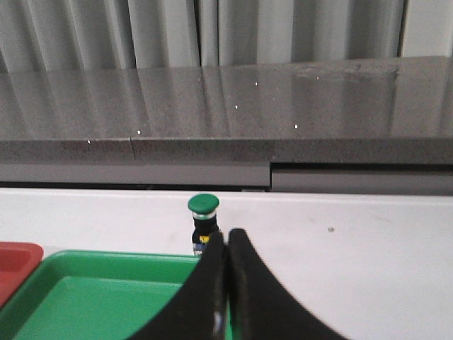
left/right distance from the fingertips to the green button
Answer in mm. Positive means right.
-30
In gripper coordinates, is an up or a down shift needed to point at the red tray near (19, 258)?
down
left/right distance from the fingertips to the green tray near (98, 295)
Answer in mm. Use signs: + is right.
-147
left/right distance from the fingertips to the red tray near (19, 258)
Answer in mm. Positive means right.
-258
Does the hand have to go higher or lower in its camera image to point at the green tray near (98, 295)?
down
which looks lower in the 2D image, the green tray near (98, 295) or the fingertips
the green tray near (98, 295)
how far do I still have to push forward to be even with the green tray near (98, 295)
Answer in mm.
219
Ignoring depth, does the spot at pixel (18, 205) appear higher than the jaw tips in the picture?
yes
